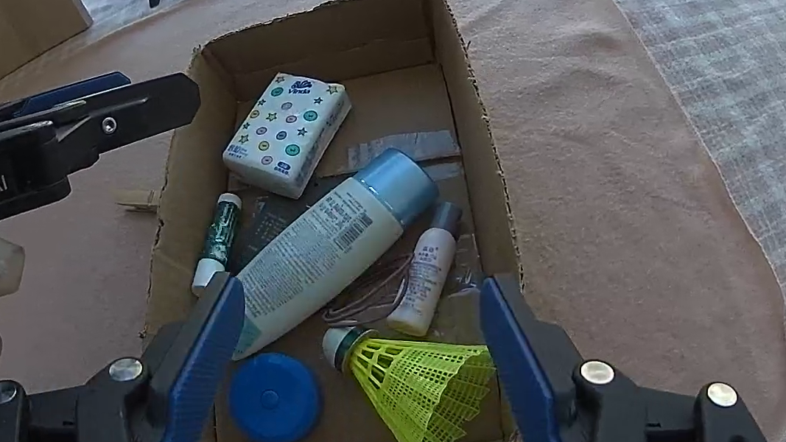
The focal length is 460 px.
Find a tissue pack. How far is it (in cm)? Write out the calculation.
Position in the image: (286, 135)
Edge pixels: (255, 185), (316, 79)
Size in pixels = √((316 - 255)² + (185 - 79)²) = 122 px
Real size ≈ 7.7 cm
Depth = focal length · real size / size in pixels = 460 · 7.7 / 122 = 29.0 cm
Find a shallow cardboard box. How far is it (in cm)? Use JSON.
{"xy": [494, 167], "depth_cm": 19.8}
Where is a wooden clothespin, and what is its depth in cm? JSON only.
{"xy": [135, 197], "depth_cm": 30.8}
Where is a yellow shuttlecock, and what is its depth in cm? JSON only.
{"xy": [416, 385], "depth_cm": 15.9}
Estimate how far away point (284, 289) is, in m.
0.22
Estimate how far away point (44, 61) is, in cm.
49.5
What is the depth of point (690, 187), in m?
0.22
